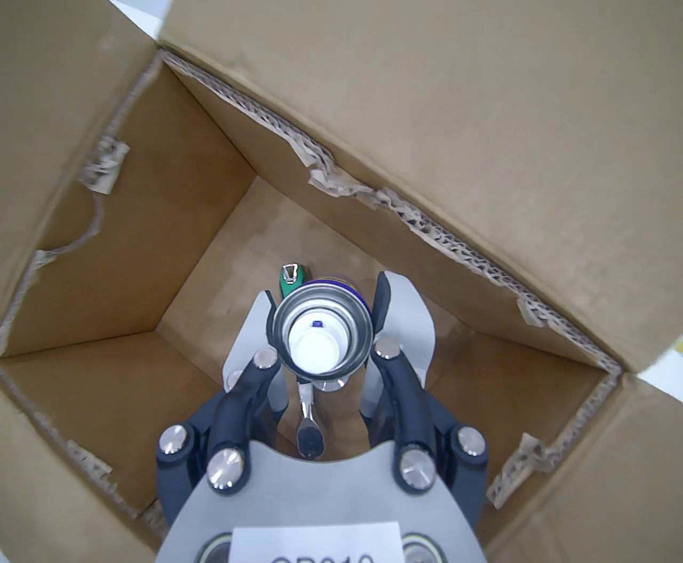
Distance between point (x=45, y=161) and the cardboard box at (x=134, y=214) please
6.0 cm

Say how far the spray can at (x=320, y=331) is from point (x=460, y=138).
10.1 cm

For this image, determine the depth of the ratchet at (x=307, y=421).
26.1 cm

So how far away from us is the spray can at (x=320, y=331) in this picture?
9.6 cm

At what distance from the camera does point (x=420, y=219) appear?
12.3 cm

